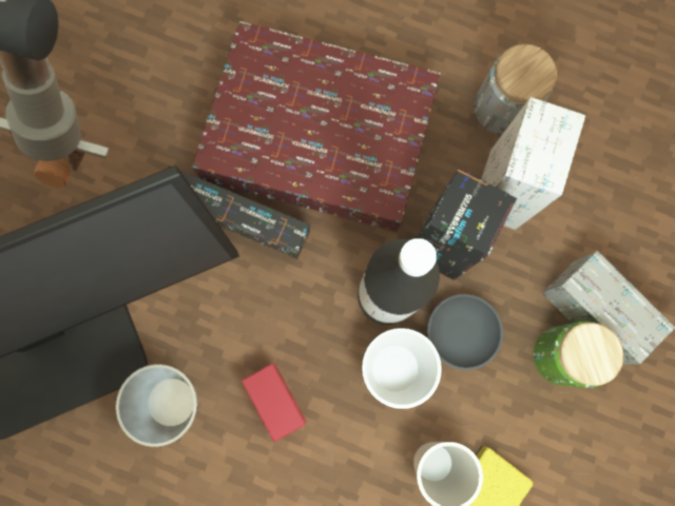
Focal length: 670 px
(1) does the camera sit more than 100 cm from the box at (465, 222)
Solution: no
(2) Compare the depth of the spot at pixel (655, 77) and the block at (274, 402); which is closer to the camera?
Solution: Pretty sure it's the block at (274, 402).
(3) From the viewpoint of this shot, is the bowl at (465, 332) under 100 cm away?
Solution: yes
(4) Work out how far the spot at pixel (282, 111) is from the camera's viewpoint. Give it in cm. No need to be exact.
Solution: It's 85 cm away.
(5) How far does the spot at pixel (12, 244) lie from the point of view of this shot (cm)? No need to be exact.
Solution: It's roughly 46 cm from the lens.
